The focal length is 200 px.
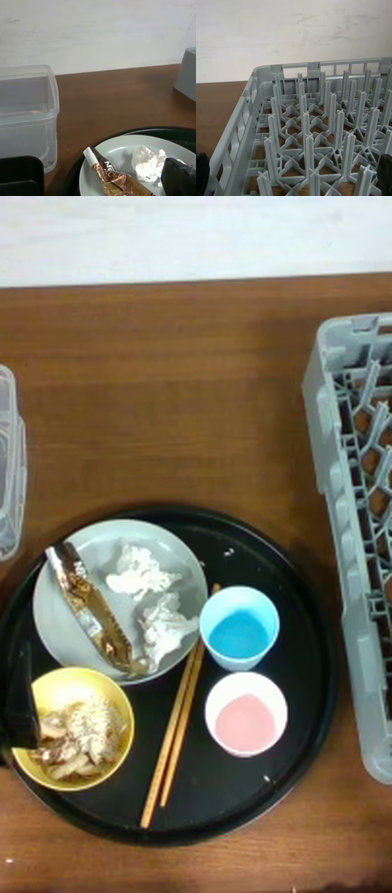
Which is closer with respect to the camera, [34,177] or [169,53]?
[34,177]

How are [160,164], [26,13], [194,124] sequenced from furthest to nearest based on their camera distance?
[26,13]
[194,124]
[160,164]

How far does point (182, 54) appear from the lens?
73.8 centimetres

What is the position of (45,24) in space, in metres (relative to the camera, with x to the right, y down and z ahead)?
(-0.150, -0.210, 0.556)

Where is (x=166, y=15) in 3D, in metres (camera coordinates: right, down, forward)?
(0.206, -0.256, 0.655)

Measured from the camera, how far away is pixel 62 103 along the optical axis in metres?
0.480

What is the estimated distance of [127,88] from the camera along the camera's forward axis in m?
0.566

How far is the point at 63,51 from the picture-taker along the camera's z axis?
23.82 inches

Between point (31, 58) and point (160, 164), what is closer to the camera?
point (160, 164)

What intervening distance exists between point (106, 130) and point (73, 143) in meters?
0.076

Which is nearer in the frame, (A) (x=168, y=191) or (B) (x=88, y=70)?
(A) (x=168, y=191)

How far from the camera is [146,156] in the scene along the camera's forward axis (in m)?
0.327

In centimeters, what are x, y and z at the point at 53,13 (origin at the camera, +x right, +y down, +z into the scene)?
(-12.5, -23.9, 55.0)

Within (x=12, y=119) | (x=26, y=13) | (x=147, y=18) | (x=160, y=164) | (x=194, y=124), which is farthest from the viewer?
(x=147, y=18)

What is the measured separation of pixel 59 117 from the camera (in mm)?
428

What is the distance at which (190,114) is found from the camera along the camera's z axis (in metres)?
0.463

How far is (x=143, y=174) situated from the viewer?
0.303 meters

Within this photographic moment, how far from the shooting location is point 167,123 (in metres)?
0.432

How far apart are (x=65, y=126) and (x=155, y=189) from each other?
198 millimetres

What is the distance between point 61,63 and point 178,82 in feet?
1.098

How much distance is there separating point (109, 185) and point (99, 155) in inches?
1.88

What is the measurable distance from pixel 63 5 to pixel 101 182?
18.69 inches

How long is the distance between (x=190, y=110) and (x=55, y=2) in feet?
1.439
